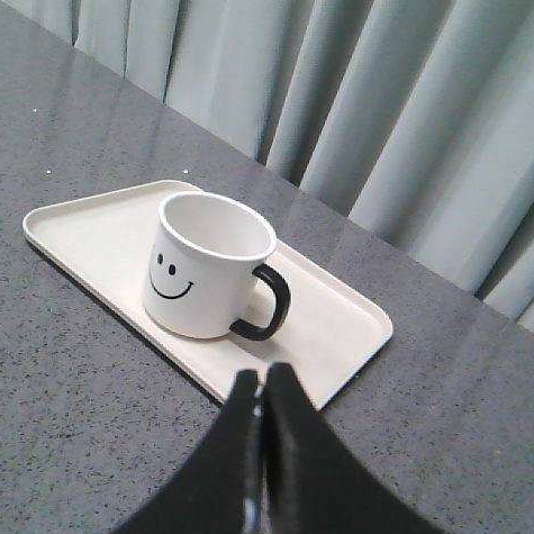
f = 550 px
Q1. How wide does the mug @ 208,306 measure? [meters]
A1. I'd put it at 0.103 meters.

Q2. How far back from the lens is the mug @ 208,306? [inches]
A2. The camera is 16.2 inches from the mug @ 208,306.

